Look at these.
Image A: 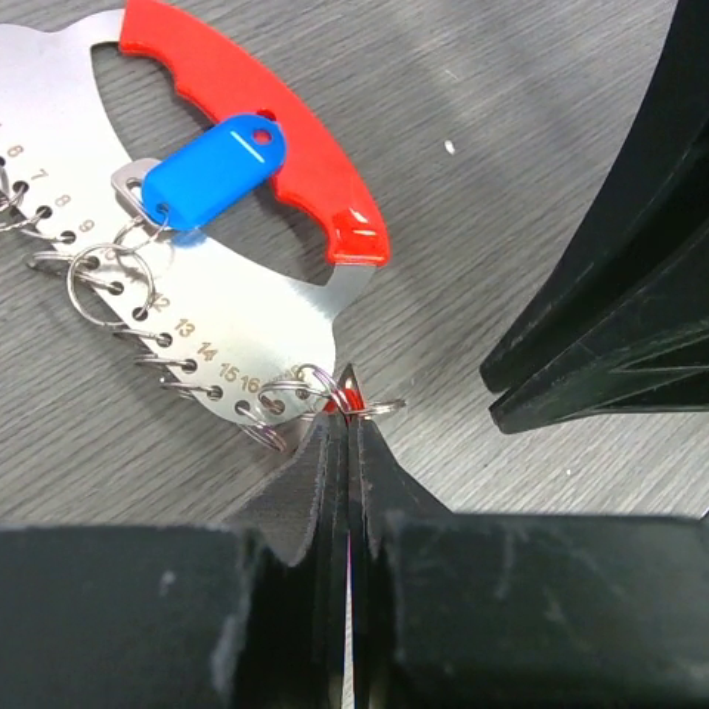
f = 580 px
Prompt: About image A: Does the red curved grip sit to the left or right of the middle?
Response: left

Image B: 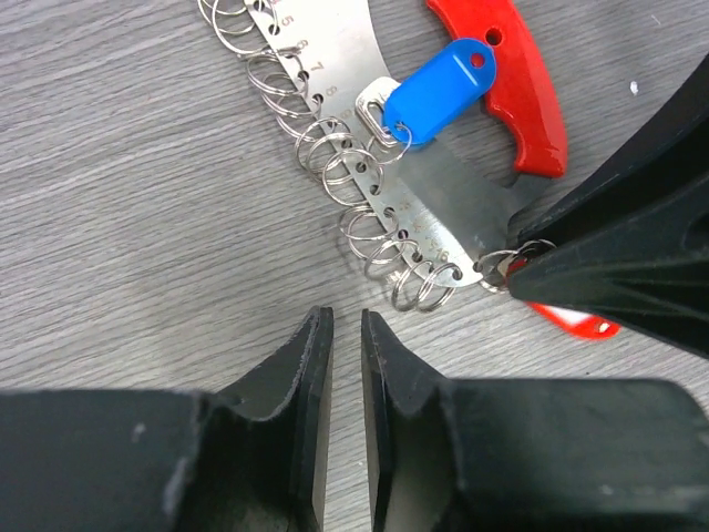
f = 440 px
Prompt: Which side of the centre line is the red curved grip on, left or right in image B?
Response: right

